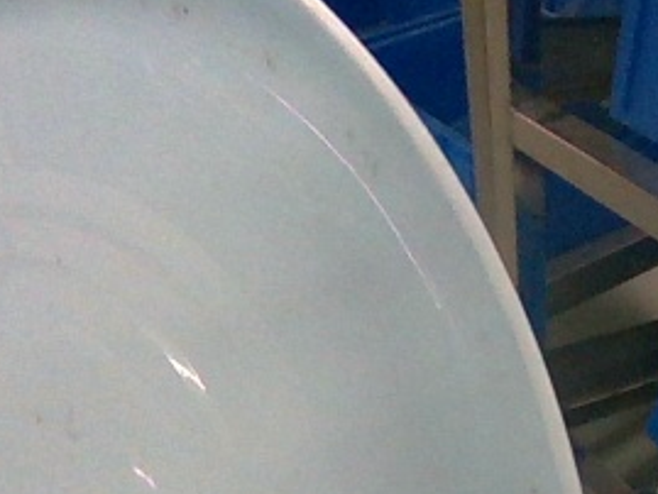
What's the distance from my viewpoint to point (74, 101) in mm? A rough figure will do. ~133 mm
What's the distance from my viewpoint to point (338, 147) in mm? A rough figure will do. ~106 mm
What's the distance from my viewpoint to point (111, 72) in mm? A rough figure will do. ~129 mm
